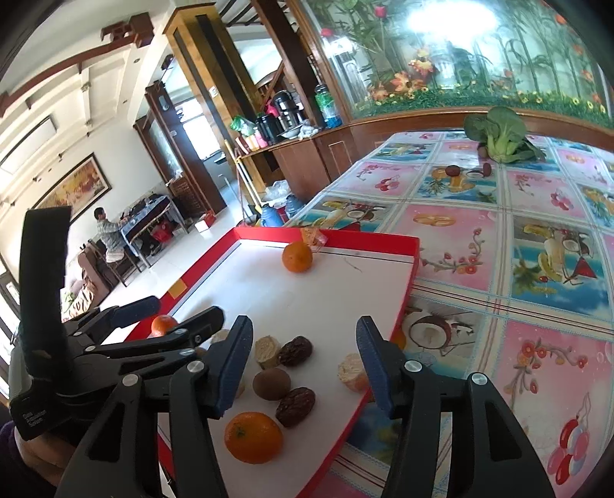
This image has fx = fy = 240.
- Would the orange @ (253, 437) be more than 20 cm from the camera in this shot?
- no
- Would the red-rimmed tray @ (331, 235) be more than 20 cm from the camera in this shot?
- yes
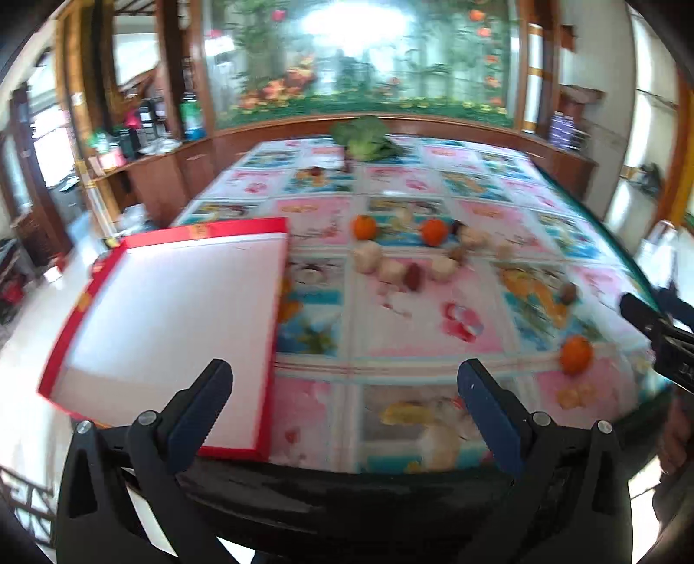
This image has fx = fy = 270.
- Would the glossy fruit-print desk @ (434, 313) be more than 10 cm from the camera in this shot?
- yes
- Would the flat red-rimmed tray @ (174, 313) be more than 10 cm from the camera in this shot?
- yes
